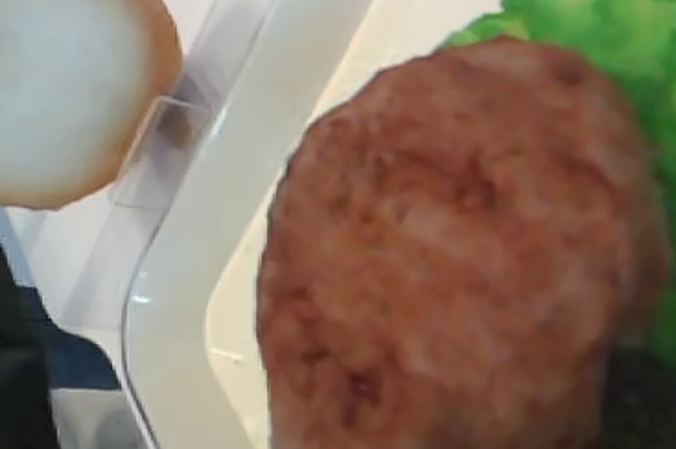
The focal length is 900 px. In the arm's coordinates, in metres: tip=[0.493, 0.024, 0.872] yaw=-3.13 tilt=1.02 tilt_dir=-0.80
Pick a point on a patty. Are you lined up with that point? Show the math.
Patty: pixel (461, 273)
Going straight down, the gripper lands at: (424, 415)
Gap right in the picture: about 0.008 m
Gap up in the picture: about 0.021 m
Picture right, in the arm's axes = (cos(yaw), sin(yaw)) = (cos(-3.13), sin(-3.13)) = (-1.000, -0.012)
Picture up, in the arm's axes = (-sin(yaw), cos(yaw)) = (0.012, -1.000)
Move = gap right * picture right + gap up * picture up = 0.008 * (-1.000, -0.012) + 0.021 * (0.012, -1.000) = (-0.008, -0.021) m
Goal = tip + move = (0.493, 0.024) + (-0.008, -0.021) = (0.485, 0.003) m
Length of the move = sqrt((-0.008)^2 + (-0.021)^2) = 0.022 m
Lined up (within 0.02 m)? 0.022 >= 0.02, so no
